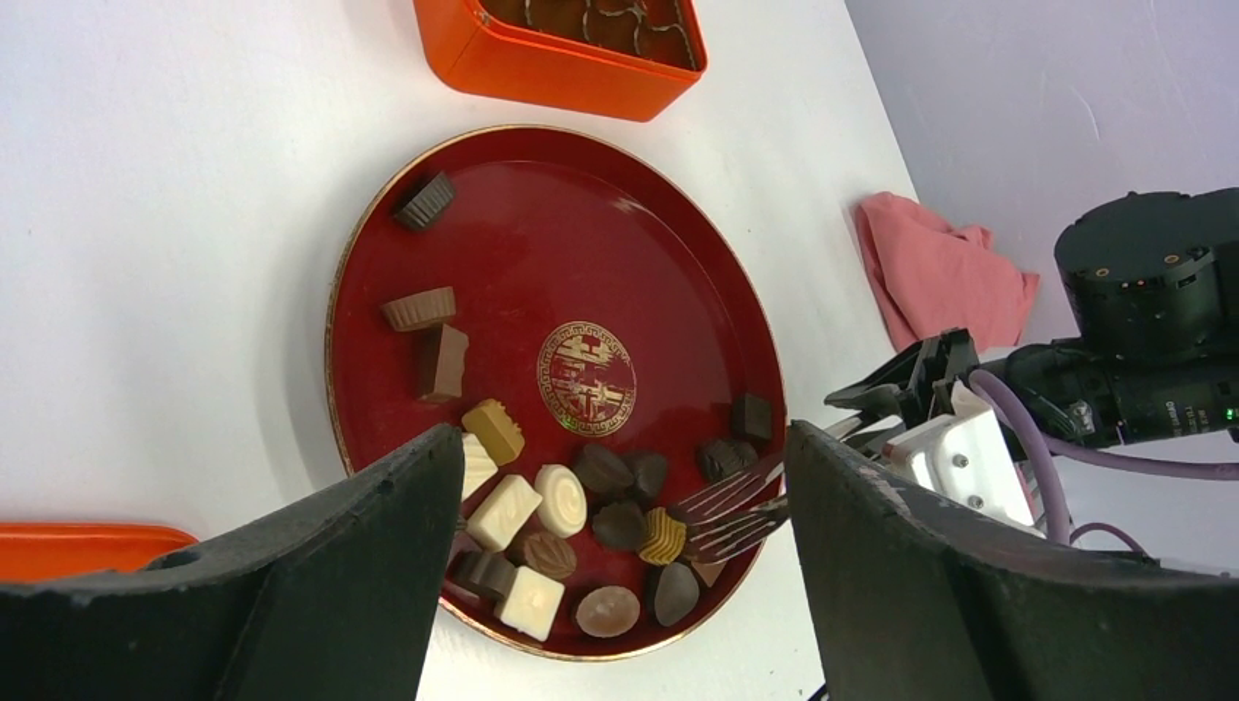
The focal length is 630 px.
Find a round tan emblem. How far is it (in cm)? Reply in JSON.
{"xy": [586, 378], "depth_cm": 37.3}
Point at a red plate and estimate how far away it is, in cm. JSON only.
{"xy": [570, 241], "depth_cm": 39.3}
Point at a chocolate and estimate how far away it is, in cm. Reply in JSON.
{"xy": [608, 612], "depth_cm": 32.4}
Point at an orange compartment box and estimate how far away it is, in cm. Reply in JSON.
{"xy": [497, 59], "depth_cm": 35.8}
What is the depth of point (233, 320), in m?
0.270
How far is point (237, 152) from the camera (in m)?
0.289
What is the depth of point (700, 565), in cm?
36.9
